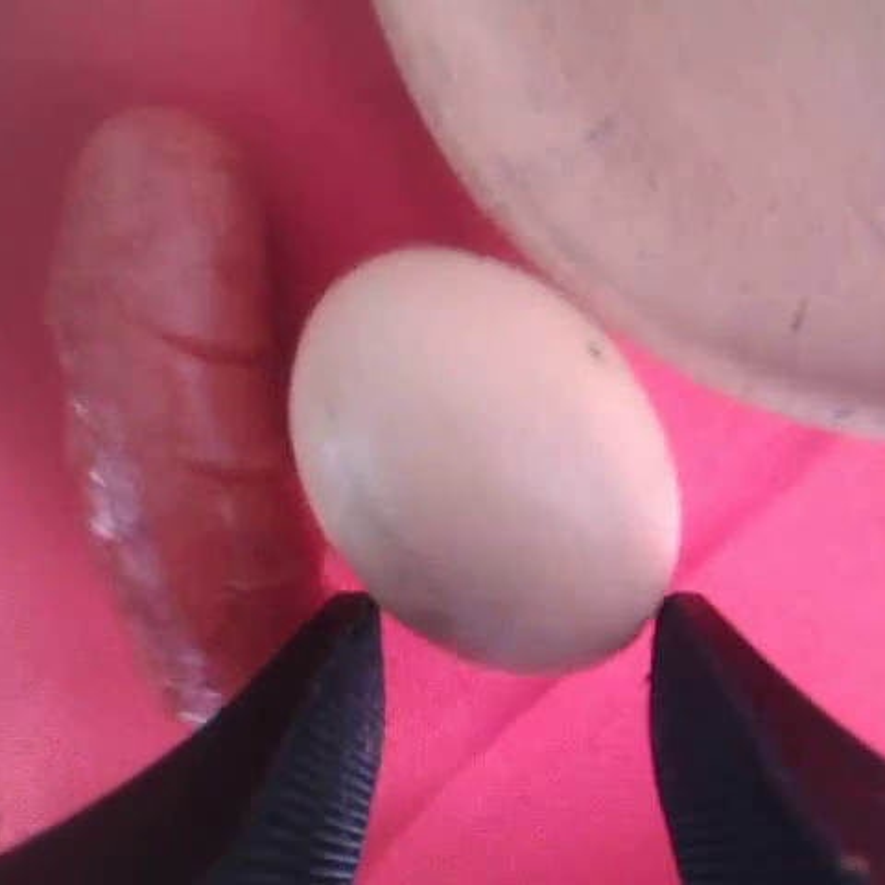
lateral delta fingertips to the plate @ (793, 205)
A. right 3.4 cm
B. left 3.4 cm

A

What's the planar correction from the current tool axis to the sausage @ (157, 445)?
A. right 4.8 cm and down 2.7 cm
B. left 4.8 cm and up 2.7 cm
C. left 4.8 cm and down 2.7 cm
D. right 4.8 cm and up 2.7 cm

B

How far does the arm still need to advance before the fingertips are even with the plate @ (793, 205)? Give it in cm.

1.7 cm

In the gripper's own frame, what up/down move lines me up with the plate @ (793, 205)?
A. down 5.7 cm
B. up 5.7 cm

B

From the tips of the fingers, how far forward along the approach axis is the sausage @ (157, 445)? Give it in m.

0.009 m

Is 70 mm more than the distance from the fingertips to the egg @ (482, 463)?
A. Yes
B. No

A

